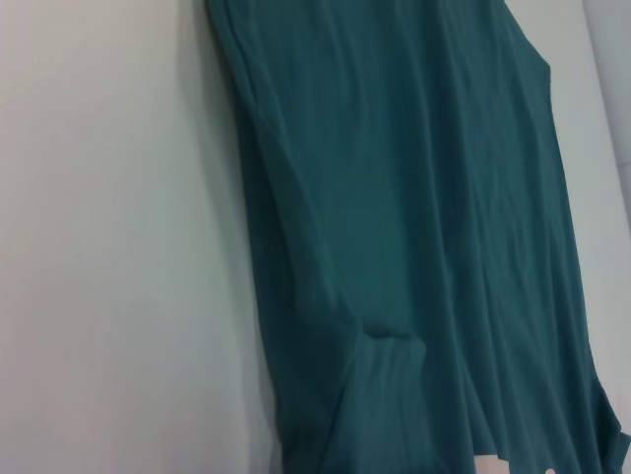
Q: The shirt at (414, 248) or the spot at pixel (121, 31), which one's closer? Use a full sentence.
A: Measured from the camera, the closer of the spot at pixel (121, 31) and the shirt at (414, 248) is the spot at pixel (121, 31).
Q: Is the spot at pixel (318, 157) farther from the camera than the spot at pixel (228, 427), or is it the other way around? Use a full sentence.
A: Of the spot at pixel (318, 157) and the spot at pixel (228, 427), the one with the larger depth is the spot at pixel (318, 157).
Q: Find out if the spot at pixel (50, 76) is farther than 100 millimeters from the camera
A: yes
